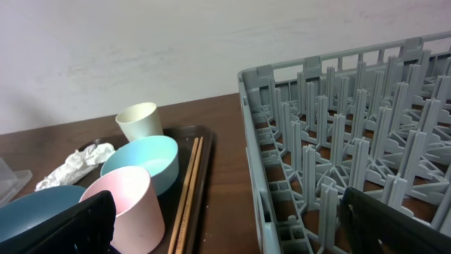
**Please identify which of the black tray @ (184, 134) and the pink cup is closest to the gripper fingertips.**
Go with the pink cup.

**How far is it from the fingertips to the tissue?**
That's about 414 millimetres.

